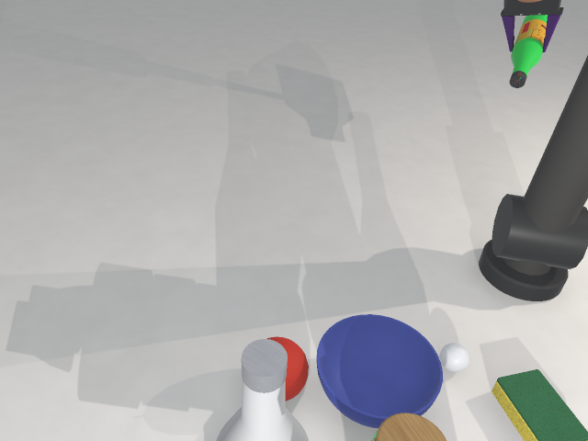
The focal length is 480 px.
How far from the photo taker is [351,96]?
1483 millimetres

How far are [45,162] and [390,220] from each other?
772 mm

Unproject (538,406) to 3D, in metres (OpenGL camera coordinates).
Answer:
(0.307, -0.233, -0.600)

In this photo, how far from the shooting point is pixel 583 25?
7.918ft

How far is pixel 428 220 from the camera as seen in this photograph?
0.969 meters

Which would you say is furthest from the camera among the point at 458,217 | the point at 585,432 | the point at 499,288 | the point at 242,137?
the point at 242,137

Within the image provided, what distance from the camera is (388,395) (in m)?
0.633

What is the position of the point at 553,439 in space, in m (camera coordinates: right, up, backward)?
(0.306, -0.259, -0.565)

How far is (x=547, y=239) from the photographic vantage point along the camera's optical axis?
0.741 metres

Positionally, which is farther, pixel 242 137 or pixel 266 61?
pixel 266 61

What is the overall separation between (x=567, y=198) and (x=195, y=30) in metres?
1.700

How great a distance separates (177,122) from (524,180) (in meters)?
0.877

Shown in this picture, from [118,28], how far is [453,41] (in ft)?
4.610

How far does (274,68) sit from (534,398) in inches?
52.97

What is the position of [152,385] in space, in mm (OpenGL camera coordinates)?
(-186, -218, -632)

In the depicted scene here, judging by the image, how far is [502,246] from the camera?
776 mm

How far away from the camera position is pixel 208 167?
43.05 inches

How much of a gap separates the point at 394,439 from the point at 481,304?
0.411m

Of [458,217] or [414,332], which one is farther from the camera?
[458,217]

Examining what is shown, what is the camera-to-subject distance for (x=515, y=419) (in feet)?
1.982

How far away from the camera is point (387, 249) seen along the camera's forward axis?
34.90 inches

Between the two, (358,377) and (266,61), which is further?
(266,61)

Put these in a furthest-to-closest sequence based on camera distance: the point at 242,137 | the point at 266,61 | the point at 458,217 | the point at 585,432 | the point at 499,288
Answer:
the point at 266,61 > the point at 242,137 > the point at 458,217 > the point at 499,288 > the point at 585,432
